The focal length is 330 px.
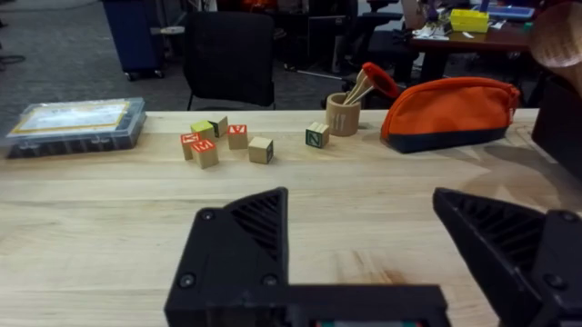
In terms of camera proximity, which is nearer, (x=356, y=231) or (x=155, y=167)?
(x=356, y=231)

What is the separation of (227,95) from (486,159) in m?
1.321

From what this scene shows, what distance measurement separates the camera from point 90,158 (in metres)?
0.531

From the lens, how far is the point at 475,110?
1.776ft

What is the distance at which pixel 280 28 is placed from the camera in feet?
10.800

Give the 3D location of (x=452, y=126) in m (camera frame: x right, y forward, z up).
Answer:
(0.264, 0.533, 0.065)

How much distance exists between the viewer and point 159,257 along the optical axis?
0.368 m

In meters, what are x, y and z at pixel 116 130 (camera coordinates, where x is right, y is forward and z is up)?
(-0.278, 0.537, 0.059)

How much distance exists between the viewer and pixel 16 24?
518.3 cm

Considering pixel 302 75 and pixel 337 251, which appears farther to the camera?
pixel 302 75

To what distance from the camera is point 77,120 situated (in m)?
0.561

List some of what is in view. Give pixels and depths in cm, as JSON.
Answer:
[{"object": "green wooden block", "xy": [316, 136], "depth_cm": 54.2}, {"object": "red blocks", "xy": [196, 143], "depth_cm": 50.7}]

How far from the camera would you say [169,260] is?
36.4 centimetres

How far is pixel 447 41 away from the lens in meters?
1.447

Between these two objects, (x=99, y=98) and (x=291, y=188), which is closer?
(x=291, y=188)

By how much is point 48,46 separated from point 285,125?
496.3 centimetres

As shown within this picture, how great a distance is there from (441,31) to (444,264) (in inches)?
60.25

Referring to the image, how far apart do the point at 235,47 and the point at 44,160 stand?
112.0 centimetres
